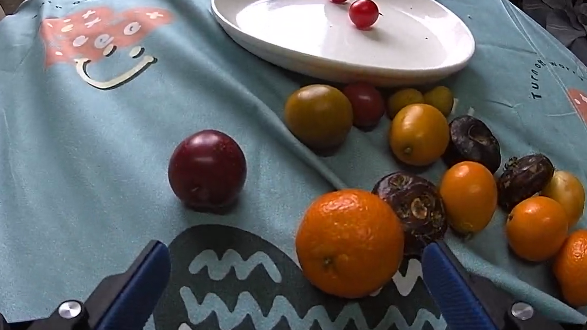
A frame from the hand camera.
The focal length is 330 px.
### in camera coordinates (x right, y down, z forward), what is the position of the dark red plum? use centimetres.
(-4.1, 0.9, 14.7)

